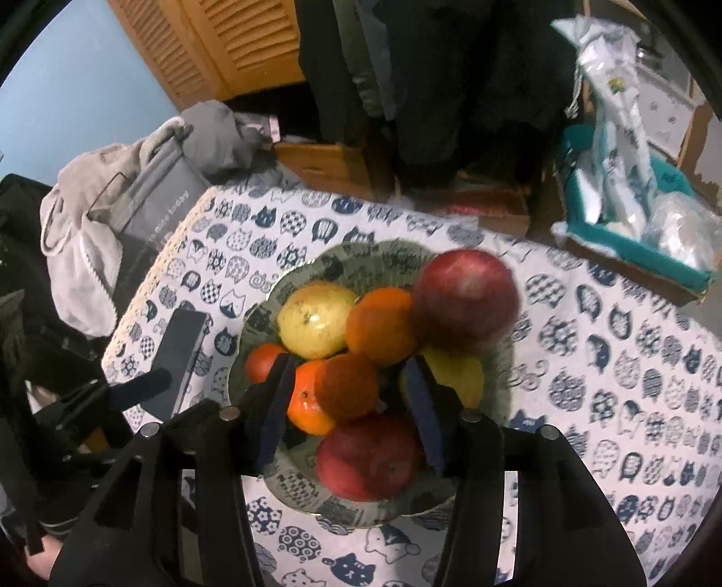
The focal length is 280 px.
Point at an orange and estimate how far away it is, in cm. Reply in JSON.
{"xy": [379, 331], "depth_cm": 18.9}
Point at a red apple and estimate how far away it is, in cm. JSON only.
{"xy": [369, 459], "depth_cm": 15.7}
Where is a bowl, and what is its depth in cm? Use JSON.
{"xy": [364, 267], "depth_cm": 30.1}
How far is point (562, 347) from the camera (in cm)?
18.4
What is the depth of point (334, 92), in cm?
41.7
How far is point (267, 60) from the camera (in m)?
0.471
